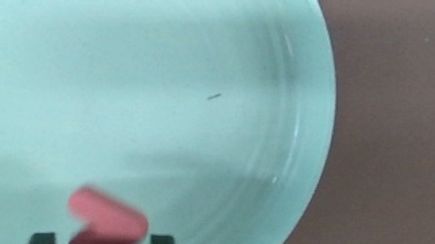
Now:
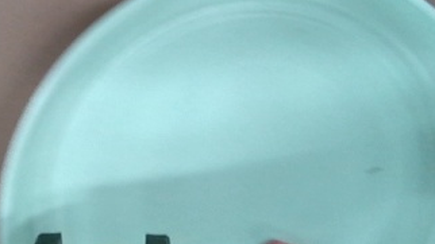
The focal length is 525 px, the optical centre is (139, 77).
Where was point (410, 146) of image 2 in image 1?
[250, 77]
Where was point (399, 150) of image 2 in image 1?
[239, 80]
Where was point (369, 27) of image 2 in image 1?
out of view
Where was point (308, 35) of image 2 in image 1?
out of view
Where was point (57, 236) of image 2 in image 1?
on the gripper
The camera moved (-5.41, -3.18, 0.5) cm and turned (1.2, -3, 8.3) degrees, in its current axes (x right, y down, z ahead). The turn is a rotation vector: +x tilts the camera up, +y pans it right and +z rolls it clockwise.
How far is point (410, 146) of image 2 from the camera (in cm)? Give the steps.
Same point in image 1: (250, 77)
Lens distortion: small
Without the rotation = (250, 77) rotated by (-1.2, 3, -8.3) degrees = (279, 70)
Parallax in x = 279 - 410 = -131 px
Pixels from centre = 279 - 139 = 140 px
Depth = (focal length * move right - pixels from centre * move ahead) / parallax = (525 * (-5.41) - 140 * 0.5) / (-131) = (-2840.25 - 70) / (-131) = -2910.25 / (-131) = 22.2 cm
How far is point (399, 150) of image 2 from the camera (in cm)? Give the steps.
Same point in image 1: (239, 80)
Lens distortion: small
Without the rotation = (239, 80) rotated by (-1.2, 3, -8.3) degrees = (268, 74)
Parallax in x = 268 - 399 = -131 px
Pixels from centre = 268 - 139 = 129 px
Depth = (focal length * move right - pixels from centre * move ahead) / parallax = (525 * (-5.41) - 129 * 0.5) / (-131) = (-2840.25 - 64.5) / (-131) = -2904.75 / (-131) = 22.2 cm
